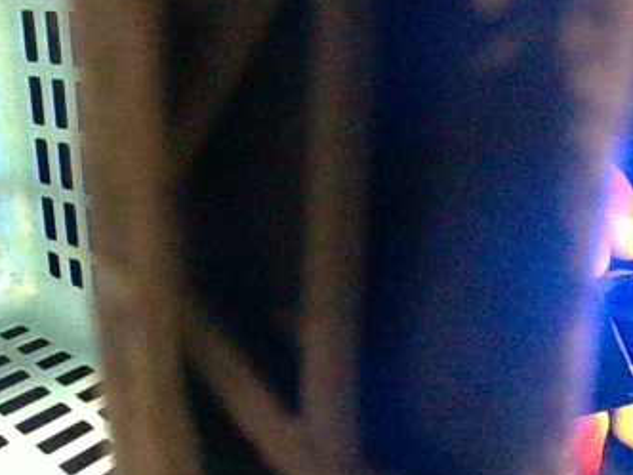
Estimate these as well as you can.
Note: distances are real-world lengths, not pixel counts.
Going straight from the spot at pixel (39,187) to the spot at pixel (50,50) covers 59 millimeters.
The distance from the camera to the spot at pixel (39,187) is 308 millimeters.
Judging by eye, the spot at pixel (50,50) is 281 millimeters from the camera.
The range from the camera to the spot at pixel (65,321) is 312 millimeters.
